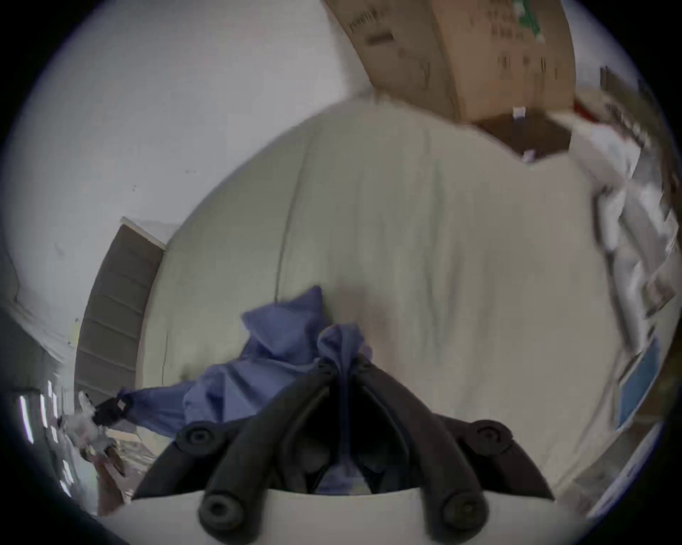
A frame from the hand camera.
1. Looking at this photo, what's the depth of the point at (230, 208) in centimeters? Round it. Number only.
58
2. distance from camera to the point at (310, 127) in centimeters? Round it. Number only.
62
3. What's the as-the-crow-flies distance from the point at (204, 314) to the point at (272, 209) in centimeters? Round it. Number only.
29
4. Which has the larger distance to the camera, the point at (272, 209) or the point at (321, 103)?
point at (321, 103)
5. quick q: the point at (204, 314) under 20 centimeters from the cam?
no
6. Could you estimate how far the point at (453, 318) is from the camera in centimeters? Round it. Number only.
19
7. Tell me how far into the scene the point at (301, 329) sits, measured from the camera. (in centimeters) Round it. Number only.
24
